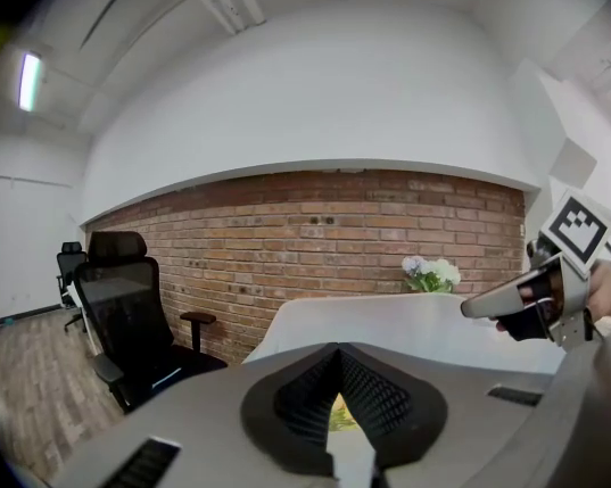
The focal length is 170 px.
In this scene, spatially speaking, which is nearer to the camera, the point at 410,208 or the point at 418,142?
the point at 418,142

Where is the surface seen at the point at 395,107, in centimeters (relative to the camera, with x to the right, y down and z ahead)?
(34.8, -57.9, 55.2)

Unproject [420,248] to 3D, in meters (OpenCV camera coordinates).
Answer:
(0.493, 0.013, 0.640)

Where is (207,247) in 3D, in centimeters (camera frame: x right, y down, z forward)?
(-56.5, 1.3, 94.2)

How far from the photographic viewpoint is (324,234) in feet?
2.483

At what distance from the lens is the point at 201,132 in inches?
32.01

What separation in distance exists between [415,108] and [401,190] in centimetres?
36.9

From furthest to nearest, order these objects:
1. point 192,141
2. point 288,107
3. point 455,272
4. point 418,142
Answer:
point 192,141
point 288,107
point 418,142
point 455,272

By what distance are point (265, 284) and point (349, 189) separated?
0.604 m

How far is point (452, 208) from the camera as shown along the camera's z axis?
59.8cm

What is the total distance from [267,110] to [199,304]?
1126 millimetres

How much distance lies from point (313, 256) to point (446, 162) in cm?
68.2

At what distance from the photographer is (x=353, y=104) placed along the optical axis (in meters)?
0.598

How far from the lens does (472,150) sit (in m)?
0.462

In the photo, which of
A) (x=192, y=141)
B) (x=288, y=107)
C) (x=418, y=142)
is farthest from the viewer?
(x=192, y=141)

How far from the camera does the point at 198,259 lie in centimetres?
96.4

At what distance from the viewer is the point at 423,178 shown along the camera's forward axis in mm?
636

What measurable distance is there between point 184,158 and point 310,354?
1.160m

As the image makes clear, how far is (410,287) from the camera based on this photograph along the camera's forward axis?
648 mm

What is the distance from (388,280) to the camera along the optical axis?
677 mm

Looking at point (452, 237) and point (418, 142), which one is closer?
point (418, 142)

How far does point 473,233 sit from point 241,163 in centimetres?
110.3

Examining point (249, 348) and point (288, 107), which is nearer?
point (288, 107)
